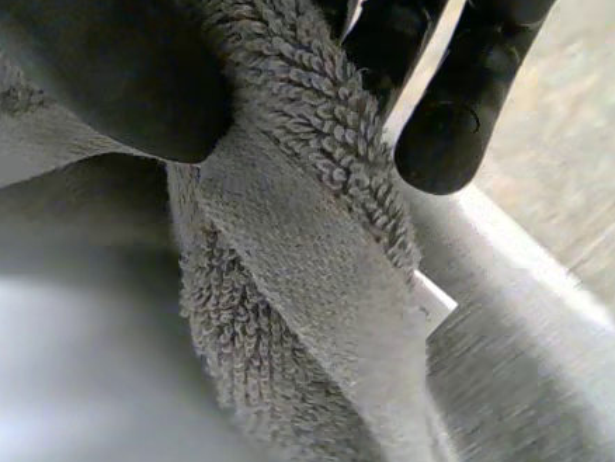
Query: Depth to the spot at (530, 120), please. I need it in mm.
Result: About 659 millimeters.
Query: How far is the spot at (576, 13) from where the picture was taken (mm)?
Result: About 631 millimeters.
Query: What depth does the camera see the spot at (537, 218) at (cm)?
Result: About 64.9 centimeters.
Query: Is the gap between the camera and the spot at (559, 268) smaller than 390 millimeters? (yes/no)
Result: No.
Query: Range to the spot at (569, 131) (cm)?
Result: About 63.1 centimeters.
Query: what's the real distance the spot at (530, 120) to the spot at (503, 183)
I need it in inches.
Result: About 3.1 inches.
